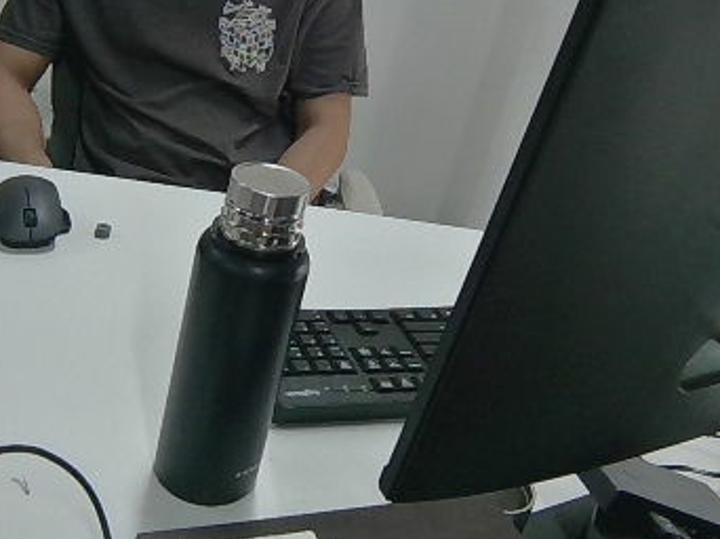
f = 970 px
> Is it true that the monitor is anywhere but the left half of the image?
yes
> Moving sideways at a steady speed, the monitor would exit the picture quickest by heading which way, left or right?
right
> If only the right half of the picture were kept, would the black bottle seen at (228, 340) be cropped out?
yes
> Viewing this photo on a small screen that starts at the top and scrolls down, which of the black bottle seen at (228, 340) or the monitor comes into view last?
the black bottle
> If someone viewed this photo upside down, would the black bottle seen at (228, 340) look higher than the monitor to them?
yes
